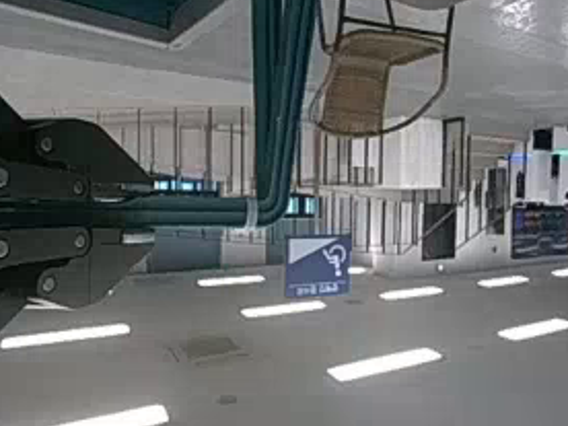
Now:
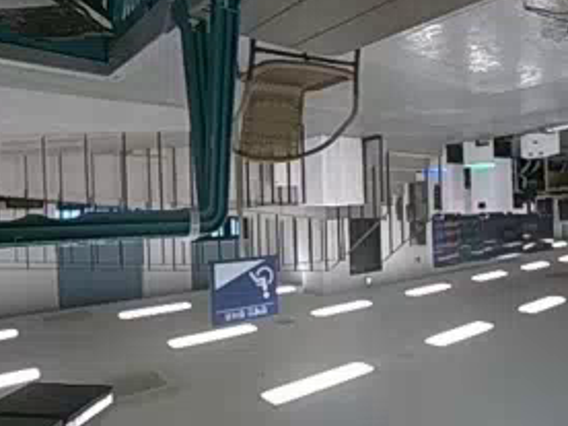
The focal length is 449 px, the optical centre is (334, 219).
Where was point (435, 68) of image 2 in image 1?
[530, 44]
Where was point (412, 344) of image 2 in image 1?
[483, 336]
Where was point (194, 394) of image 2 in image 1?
[264, 362]
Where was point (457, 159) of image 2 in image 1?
[545, 145]
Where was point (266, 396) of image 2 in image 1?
[332, 372]
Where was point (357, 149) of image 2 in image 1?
[437, 131]
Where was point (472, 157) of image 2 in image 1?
[562, 143]
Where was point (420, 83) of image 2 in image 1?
[512, 60]
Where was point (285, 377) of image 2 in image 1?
[351, 356]
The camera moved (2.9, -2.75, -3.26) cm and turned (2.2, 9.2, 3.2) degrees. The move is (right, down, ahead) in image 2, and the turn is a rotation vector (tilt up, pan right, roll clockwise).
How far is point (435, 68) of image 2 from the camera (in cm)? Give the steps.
In image 1: (530, 44)
Lens distortion: small
With the camera's turn undone = (530, 44) rotated by (-2.2, -9.2, -3.2) degrees = (438, 64)
Shift in y = 64 - 68 = -4 px, too small to triangulate
Depth by eye ~ 322.5 cm
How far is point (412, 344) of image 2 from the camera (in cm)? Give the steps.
In image 1: (483, 336)
Lens distortion: small
With the camera's turn undone = (483, 336) rotated by (-2.2, -9.2, -3.2) degrees = (414, 343)
Shift in x = 414 - 412 = 2 px, too small to triangulate
Depth by eye ~ 522.3 cm
